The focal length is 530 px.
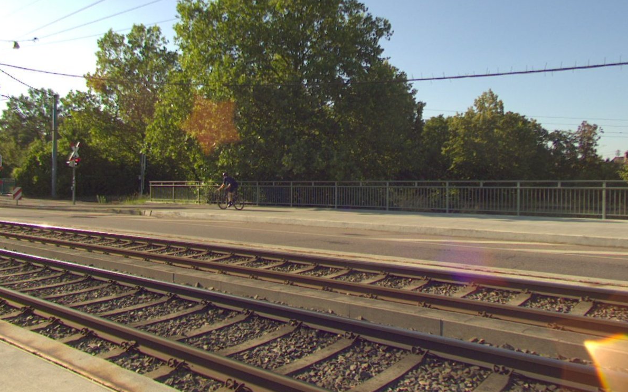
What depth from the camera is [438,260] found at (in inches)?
445

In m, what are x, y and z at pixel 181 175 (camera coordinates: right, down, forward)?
(-11.66, -1.73, 45.32)

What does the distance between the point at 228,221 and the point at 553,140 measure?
7208 centimetres

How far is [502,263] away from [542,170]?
63.0m

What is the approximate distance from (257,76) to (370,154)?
702 cm

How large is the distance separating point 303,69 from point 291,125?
434 cm

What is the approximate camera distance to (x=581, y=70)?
1666 centimetres

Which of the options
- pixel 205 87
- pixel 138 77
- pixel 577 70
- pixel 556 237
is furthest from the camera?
pixel 138 77

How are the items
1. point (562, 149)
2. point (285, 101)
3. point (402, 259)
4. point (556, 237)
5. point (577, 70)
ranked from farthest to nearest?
1. point (562, 149)
2. point (285, 101)
3. point (577, 70)
4. point (556, 237)
5. point (402, 259)

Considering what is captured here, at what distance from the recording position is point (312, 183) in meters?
25.5

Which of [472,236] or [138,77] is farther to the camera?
[138,77]

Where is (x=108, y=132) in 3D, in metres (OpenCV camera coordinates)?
(-17.16, -5.12, 42.45)

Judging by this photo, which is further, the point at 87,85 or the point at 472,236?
the point at 87,85

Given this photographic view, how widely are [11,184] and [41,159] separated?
379 cm

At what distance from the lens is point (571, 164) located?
269ft

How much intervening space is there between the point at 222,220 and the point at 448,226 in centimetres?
916

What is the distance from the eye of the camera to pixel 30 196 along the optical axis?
43.0 m

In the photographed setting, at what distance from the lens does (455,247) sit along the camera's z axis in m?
13.8

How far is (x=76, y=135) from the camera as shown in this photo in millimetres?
43466

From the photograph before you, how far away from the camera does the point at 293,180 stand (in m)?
25.4

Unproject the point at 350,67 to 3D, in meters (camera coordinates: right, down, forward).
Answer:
(1.71, -6.01, 25.26)

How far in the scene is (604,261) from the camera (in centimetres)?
1127

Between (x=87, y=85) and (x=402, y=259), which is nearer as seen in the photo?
(x=402, y=259)
